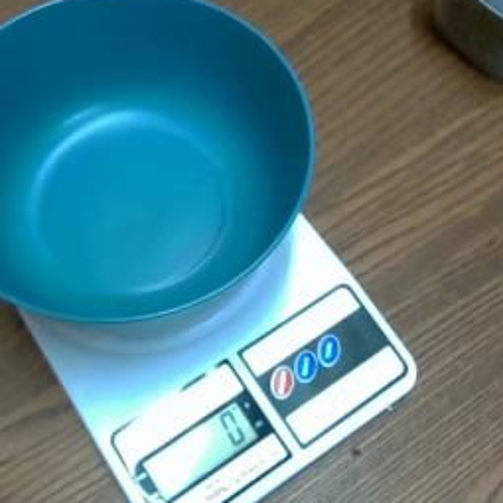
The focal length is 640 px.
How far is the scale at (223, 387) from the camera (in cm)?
31.8
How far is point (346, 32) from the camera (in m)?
0.43
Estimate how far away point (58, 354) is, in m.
0.32
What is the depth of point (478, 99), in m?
0.41
